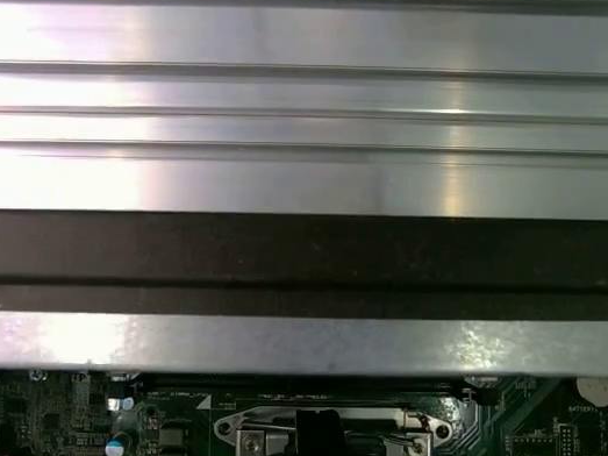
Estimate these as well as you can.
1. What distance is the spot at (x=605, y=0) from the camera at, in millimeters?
234 millimeters.
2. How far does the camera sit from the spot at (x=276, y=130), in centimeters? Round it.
23 centimeters.
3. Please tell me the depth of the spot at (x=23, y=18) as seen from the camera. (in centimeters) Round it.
23 centimeters.
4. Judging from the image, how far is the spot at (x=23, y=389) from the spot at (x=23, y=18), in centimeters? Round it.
18 centimeters.
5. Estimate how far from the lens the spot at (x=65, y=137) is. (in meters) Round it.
0.22 meters.
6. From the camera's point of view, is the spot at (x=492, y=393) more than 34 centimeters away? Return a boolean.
False
